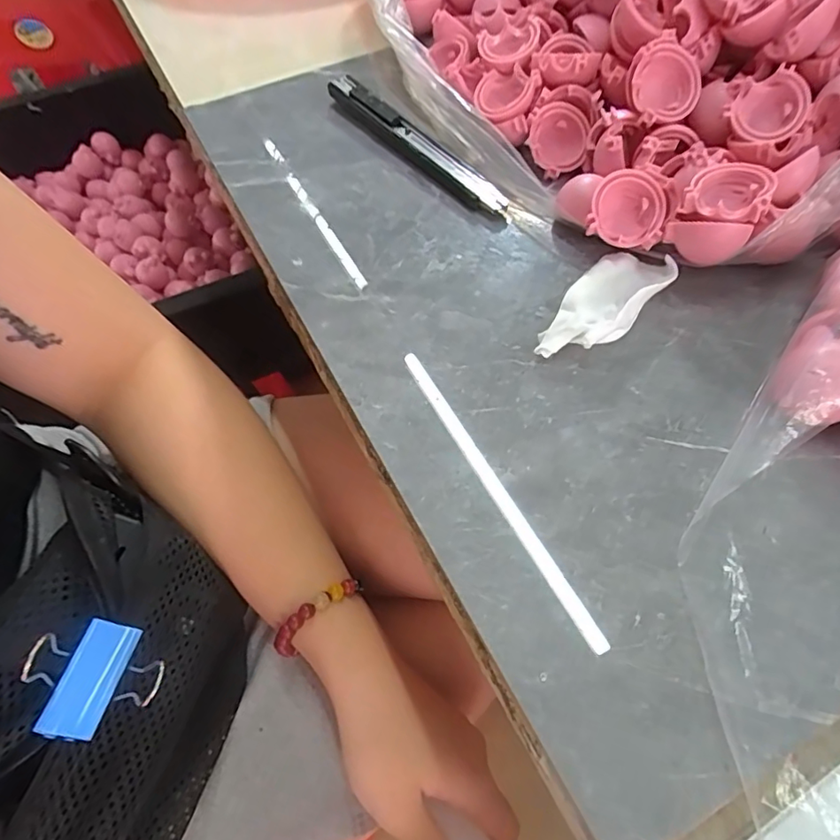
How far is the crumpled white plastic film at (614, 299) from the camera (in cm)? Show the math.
Edge pixels: (535, 352), (676, 263)
Real span across the line of sight ≈ 6.6 cm
Span in pixels = sqrt((676 - 535)^2 + (352 - 263)^2) = 167 px
Focal length ≈ 530 px
Depth = focal length * real span / span in pixels = 530 * 6.6 / 167 = 20.9 cm
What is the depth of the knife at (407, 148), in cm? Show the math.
Edge pixels: (329, 81), (507, 218)
Real span across the line of sight ≈ 11.1 cm
Span in pixels = sqrt((507 - 329)^2 + (218 - 81)^2) = 225 px
Depth = focal length * real span / span in pixels = 530 * 11.1 / 225 = 26.1 cm
